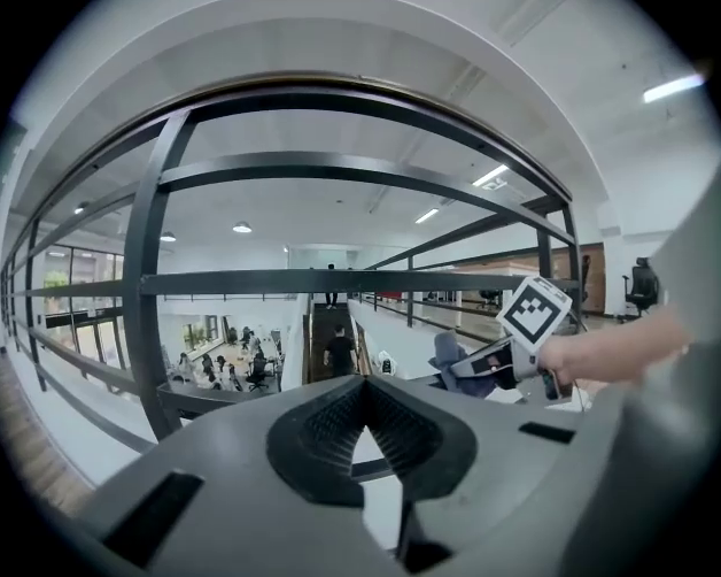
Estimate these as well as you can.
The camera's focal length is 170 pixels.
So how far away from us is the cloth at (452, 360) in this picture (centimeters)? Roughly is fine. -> Roughly 27 cm.
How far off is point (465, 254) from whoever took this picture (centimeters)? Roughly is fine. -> I'd estimate 533 cm.
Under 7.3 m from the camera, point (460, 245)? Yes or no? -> Yes
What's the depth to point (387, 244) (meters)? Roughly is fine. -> It's about 6.61 m away.
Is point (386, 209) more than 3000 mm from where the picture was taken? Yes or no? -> Yes
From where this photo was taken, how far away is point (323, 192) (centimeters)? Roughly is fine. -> About 512 cm.
